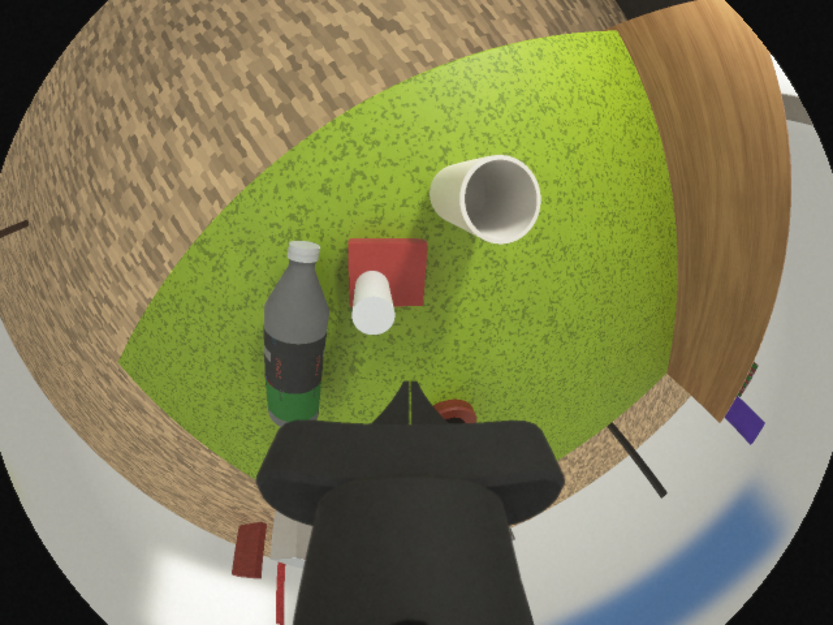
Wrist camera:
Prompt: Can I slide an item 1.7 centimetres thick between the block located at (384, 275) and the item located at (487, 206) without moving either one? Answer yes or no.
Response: yes

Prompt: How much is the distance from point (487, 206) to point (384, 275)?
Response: 13.0 centimetres

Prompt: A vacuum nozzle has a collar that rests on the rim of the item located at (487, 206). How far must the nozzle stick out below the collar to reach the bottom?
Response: 9.9 centimetres

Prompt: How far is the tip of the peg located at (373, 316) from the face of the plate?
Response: 6.7 centimetres

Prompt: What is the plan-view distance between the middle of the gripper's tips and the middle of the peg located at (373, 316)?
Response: 2.8 centimetres

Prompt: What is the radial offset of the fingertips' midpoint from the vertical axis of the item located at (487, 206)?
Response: 13.5 centimetres

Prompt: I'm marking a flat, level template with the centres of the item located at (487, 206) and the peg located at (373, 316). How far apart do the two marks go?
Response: 13.4 centimetres

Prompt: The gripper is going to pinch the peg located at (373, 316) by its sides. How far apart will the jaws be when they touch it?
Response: 3.5 centimetres

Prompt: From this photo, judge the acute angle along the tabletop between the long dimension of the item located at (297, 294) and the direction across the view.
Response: 74 degrees

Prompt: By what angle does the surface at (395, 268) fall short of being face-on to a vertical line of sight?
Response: 0 degrees

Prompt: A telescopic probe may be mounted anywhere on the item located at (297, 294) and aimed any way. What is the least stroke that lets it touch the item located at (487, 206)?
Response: 11.7 centimetres

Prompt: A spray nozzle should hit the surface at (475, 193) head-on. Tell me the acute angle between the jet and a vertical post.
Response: 0 degrees

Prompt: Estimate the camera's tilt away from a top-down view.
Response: 28 degrees

